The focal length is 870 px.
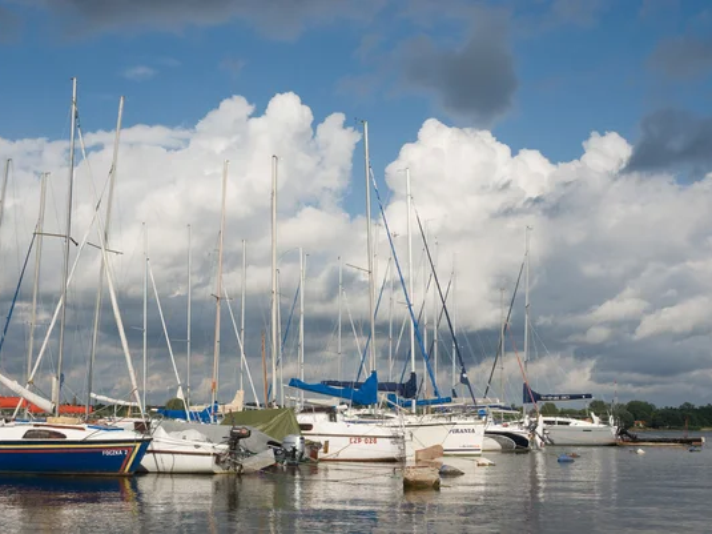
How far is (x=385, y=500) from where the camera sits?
32.0 meters

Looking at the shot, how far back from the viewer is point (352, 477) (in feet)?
140

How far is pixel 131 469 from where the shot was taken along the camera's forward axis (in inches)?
1539

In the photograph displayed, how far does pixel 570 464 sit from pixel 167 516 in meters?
40.6

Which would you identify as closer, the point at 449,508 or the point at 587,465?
the point at 449,508

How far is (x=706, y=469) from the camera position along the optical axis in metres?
58.2

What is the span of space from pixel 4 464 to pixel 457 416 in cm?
3195

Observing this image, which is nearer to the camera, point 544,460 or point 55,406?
point 55,406

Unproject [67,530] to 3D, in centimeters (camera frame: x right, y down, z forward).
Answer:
(-792, 723, 2381)

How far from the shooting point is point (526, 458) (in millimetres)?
66755

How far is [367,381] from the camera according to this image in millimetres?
53509

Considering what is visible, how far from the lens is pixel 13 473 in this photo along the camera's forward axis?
40.2m

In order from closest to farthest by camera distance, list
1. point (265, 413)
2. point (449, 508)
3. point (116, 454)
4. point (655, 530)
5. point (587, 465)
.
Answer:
point (655, 530) < point (449, 508) < point (116, 454) < point (265, 413) < point (587, 465)

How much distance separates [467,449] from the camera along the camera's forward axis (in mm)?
60359

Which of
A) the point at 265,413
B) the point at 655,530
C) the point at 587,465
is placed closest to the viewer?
the point at 655,530

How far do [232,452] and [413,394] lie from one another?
2011 cm

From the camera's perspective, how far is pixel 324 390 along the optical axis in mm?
55918

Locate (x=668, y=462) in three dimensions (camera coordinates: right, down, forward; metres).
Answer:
(23.55, 14.74, 65.80)

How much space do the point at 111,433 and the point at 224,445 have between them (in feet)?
18.7

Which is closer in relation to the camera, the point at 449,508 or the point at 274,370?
the point at 449,508

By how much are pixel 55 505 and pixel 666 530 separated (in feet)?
63.9

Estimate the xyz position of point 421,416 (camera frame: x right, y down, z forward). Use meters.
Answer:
(4.42, 10.12, 59.08)

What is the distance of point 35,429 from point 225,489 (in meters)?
9.91
